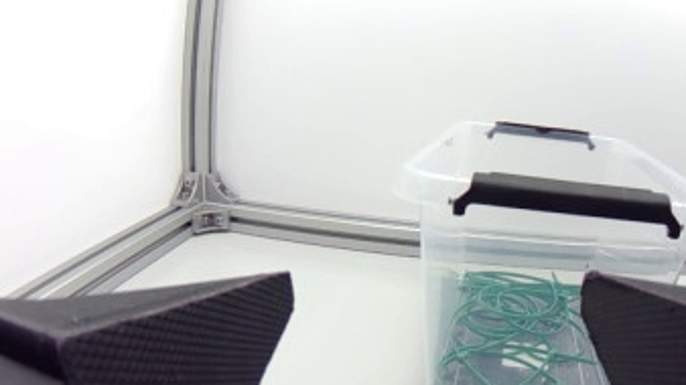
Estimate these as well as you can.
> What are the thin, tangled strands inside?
A clear plastic bin
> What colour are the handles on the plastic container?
The handles are black.
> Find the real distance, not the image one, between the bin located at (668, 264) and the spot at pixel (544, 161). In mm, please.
~271 millimetres.
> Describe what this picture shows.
Two black gripper fingers reach into a white-walled workspace with a metal frame, where a clear plastic bin with black handles holds a tangle of thin green strands.
